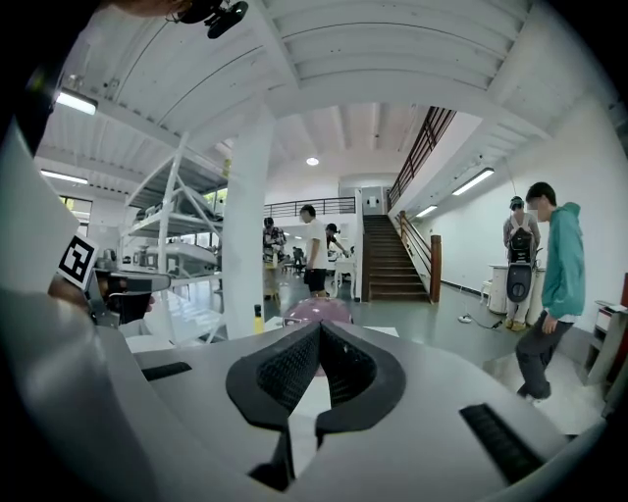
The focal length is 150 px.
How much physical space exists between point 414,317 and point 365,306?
831mm

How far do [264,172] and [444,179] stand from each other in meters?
3.228

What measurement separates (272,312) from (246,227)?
1705 millimetres

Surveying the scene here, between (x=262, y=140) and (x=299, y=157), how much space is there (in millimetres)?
6753

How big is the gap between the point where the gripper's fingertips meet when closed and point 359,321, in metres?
2.103

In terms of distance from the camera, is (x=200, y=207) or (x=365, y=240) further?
(x=365, y=240)

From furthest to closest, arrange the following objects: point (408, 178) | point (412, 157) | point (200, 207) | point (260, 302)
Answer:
point (408, 178) > point (412, 157) > point (260, 302) > point (200, 207)

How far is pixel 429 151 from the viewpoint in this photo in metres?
2.346

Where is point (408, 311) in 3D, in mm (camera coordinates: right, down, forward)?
(1408, 989, 2078)

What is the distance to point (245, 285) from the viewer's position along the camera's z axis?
1031 millimetres

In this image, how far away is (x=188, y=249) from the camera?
2.687ft

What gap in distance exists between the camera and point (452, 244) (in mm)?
3244

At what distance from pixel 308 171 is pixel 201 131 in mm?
6251

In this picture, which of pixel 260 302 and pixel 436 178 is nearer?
pixel 260 302

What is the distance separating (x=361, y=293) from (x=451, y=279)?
2.898m

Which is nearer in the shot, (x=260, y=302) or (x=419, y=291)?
(x=260, y=302)

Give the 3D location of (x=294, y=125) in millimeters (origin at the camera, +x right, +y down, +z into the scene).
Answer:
(-1017, -4893, 4748)

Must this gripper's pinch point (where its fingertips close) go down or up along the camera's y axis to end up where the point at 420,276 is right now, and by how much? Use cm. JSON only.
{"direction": "down", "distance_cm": 52.4}

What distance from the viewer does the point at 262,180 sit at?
1164 millimetres

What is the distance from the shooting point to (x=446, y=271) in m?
3.496

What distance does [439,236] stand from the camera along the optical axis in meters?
2.323

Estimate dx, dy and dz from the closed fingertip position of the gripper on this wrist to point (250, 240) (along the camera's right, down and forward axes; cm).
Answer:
(-53.4, -12.3, 97.3)

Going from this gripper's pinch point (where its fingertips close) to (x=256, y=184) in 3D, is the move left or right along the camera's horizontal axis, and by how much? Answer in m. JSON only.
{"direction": "left", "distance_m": 0.520}

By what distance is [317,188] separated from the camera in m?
6.971

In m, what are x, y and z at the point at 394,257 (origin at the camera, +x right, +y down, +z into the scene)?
(1.983, 0.204, 3.728)

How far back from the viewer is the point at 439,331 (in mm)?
1360

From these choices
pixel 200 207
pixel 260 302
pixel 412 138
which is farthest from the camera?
pixel 412 138
